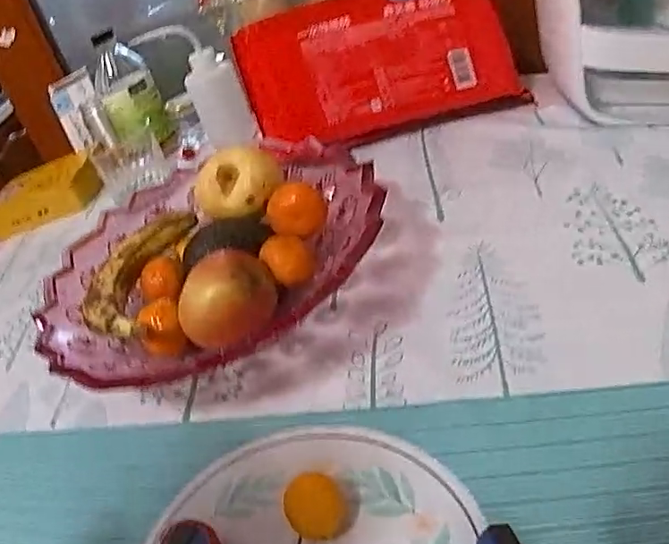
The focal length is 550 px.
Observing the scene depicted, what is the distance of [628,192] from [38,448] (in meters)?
0.530

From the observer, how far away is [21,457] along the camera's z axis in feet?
1.189

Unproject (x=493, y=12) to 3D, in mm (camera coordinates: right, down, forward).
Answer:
(167, -291, 535)

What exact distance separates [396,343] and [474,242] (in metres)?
0.115

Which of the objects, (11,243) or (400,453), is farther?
(11,243)

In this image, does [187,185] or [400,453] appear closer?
[400,453]

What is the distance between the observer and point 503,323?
1.141 ft

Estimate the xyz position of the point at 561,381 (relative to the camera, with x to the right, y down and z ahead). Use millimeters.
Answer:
(136, 61, 302)

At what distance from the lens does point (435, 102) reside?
1.819 ft

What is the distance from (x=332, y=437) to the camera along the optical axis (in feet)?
1.022

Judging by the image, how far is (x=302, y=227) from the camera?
40.6 cm

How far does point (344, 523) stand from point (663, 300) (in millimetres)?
260

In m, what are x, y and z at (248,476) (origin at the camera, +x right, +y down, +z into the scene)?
(-0.052, 0.119, 0.303)

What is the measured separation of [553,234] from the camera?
40.5 centimetres

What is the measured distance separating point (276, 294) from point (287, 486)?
0.469ft

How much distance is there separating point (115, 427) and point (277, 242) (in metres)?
0.179

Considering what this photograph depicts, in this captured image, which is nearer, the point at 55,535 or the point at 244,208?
the point at 55,535

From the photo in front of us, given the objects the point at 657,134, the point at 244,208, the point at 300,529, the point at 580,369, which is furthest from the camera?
the point at 657,134

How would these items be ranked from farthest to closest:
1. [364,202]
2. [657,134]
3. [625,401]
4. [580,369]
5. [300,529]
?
[657,134] > [364,202] > [580,369] > [625,401] > [300,529]

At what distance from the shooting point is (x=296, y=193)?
16.03 inches

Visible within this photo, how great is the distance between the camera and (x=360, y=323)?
0.378 m

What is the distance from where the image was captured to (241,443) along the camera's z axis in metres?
0.324

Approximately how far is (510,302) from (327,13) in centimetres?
35.0
